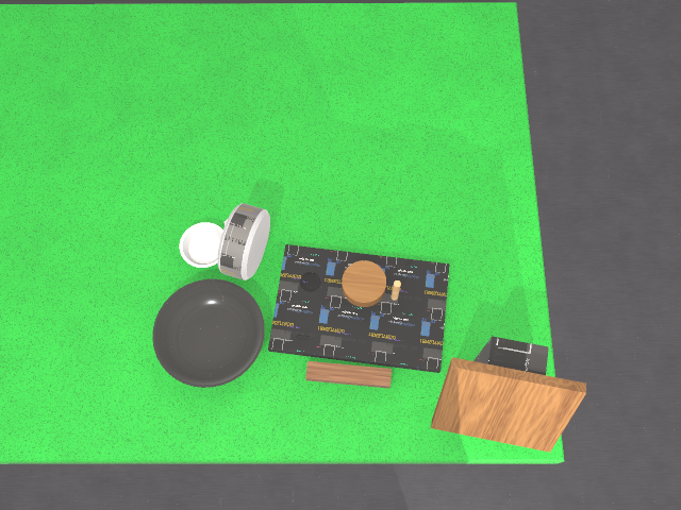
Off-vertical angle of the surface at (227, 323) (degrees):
90°
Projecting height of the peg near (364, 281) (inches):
0.7 inches
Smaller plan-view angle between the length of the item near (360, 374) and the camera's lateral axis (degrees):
5°
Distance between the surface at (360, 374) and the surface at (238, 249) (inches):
7.7 inches
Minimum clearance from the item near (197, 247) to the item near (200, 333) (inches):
0.9 inches
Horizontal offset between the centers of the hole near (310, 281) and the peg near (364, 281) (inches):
2.5 inches
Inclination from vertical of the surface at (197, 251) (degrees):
90°
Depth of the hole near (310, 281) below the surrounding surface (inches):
0.4 inches
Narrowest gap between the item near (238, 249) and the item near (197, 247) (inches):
0.2 inches
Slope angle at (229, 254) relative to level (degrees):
45°
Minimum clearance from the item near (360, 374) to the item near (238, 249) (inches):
4.6 inches
